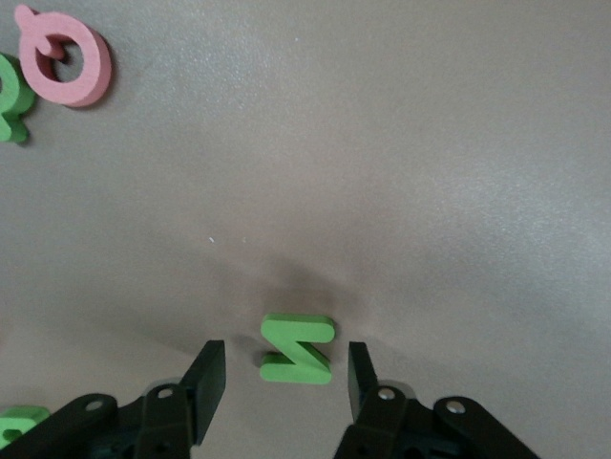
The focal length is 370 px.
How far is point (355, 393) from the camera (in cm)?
13.4
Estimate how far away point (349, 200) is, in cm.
15.4
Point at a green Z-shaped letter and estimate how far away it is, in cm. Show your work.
Position in the image: (291, 332)
Edges: (294, 381), (298, 315)
Apparent size = sqrt((298 - 294)**2 + (381 - 315)**2) = 66 px
True size ~ 3.1 cm
Distance from the camera = focal length * true size / apparent size = 370 * 3.1 / 66 = 17.4 cm
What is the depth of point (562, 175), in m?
0.15
